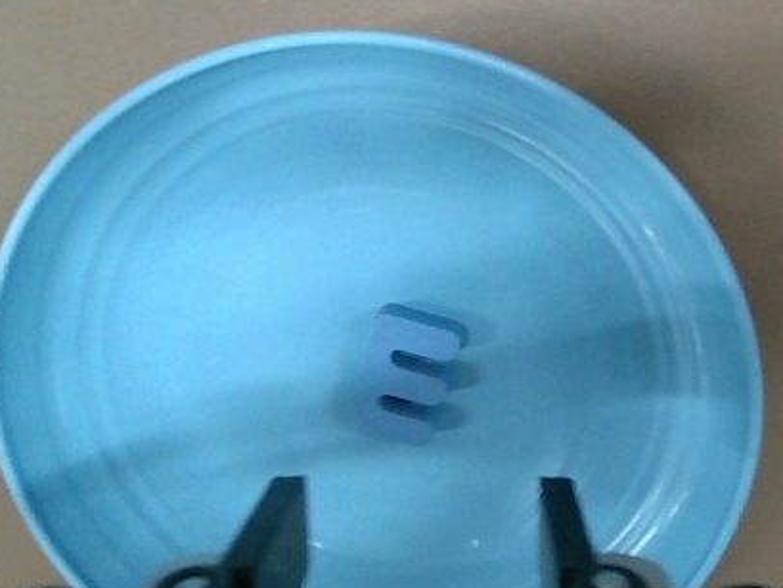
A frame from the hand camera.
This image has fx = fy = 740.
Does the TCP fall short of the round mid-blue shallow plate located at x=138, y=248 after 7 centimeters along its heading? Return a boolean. false
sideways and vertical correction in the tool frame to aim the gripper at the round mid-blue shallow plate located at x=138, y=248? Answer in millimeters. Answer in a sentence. Move the gripper 76 millimeters to the left and 56 millimeters up.
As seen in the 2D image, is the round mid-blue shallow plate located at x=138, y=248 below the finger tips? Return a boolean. False.
